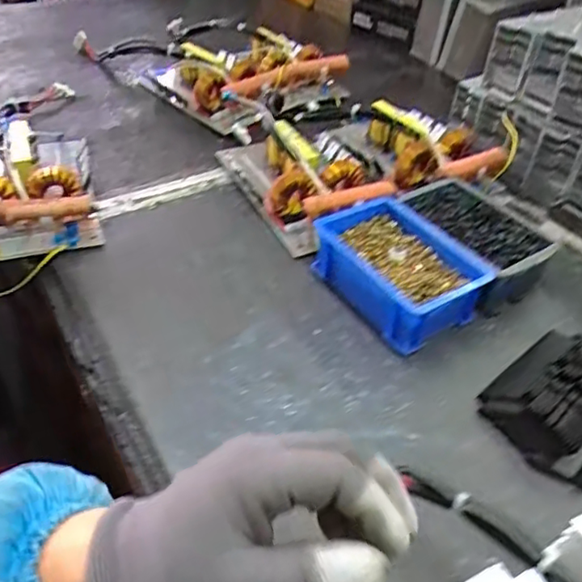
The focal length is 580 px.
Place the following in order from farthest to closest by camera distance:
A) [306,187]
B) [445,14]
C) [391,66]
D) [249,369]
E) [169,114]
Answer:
[391,66] > [445,14] > [169,114] > [306,187] > [249,369]

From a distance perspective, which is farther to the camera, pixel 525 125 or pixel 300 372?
pixel 525 125

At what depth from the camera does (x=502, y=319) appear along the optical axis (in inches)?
21.51

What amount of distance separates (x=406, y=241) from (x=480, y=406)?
0.18 meters

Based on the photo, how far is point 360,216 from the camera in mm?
585

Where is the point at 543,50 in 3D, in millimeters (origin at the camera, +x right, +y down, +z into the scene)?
(300, -285, 692)

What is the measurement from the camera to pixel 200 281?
0.55 m

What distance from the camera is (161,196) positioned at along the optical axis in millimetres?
662

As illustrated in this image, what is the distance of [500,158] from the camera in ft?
2.27

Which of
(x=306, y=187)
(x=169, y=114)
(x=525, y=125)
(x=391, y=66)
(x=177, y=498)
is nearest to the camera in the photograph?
(x=177, y=498)

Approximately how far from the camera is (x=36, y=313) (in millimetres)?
672

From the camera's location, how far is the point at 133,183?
66.4 centimetres

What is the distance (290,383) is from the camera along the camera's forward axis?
473 millimetres

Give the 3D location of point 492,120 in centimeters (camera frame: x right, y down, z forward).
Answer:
(27.1, -22.9, 78.4)

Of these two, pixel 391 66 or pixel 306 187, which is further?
pixel 391 66

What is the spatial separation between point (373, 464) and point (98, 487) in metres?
0.16

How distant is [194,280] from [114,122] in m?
0.34

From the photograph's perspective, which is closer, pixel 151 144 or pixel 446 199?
pixel 446 199

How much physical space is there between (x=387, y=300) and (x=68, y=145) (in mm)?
449

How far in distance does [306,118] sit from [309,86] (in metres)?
0.14

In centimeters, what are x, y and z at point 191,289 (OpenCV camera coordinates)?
(-9.1, -0.1, 53.7)

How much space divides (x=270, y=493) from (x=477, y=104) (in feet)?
2.23

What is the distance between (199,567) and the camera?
0.24 metres
